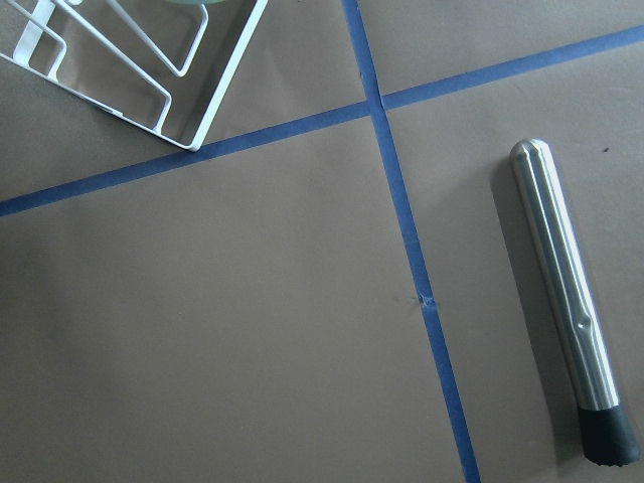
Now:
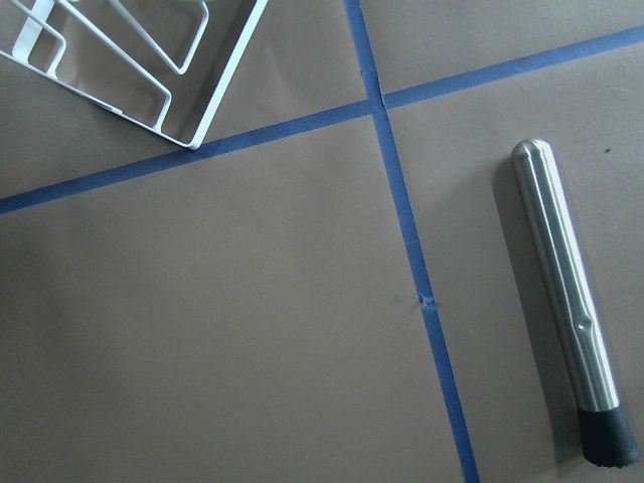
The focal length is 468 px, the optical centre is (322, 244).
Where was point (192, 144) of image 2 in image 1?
[192, 146]
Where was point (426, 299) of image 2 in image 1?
[426, 299]
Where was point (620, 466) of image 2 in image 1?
[621, 465]
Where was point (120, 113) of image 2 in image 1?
[120, 115]
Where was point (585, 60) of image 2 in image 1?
[582, 61]
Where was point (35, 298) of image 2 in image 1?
[36, 300]
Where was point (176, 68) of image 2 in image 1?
[176, 71]
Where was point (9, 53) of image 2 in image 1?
[10, 56]
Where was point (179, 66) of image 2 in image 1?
[179, 69]
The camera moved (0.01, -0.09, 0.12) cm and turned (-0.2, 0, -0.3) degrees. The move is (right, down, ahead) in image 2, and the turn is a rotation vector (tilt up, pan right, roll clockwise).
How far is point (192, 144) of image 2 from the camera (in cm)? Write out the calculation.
Match in image 1: (192, 146)
Lens distortion: small
Without the rotation = (192, 146) rotated by (0.2, 0, 0.3) degrees = (192, 144)
Disparity in x = 192 - 192 = 0 px, too small to triangulate
Estimated depth ≈ 30.3 cm
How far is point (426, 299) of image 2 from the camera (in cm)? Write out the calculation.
Match in image 1: (426, 299)
Lens distortion: small
Without the rotation = (426, 299) rotated by (0.2, 0, 0.3) degrees = (426, 298)
Disparity in y = 298 - 299 = -1 px, too small to triangulate
Estimated depth ≈ 30.8 cm
